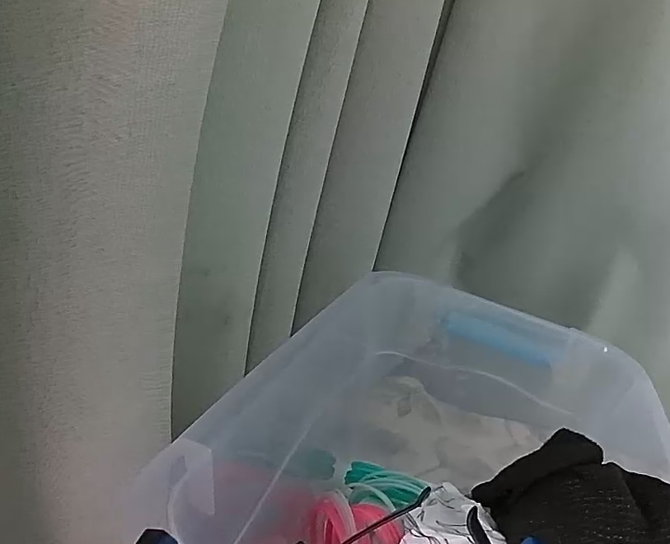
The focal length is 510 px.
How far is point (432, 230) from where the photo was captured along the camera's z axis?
503mm

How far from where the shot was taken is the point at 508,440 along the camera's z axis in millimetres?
446

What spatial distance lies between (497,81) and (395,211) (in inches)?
6.49

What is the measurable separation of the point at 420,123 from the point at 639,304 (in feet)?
0.96

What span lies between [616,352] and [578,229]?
0.515 feet

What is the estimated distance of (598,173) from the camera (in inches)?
17.51

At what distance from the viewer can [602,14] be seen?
38.7 centimetres

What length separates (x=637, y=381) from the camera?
1.075 ft

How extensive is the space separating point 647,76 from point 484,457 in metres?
0.40

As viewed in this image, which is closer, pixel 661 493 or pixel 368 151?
pixel 661 493

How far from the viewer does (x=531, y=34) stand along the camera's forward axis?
16.26 inches

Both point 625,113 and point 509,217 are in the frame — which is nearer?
point 625,113

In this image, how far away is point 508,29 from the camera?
41.6 centimetres

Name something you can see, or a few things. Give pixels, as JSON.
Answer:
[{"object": "black dotted glove", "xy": [595, 519]}, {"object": "pale green curtain", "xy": [348, 82]}, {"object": "clear plastic bin", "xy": [644, 403]}]

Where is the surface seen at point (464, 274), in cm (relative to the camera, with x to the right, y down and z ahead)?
(13.8, 0.0, 53.2)

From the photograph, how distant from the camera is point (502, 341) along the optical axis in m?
0.40

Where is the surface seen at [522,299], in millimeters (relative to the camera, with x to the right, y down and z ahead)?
(202, 23, 521)

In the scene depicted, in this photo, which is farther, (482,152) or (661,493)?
(482,152)
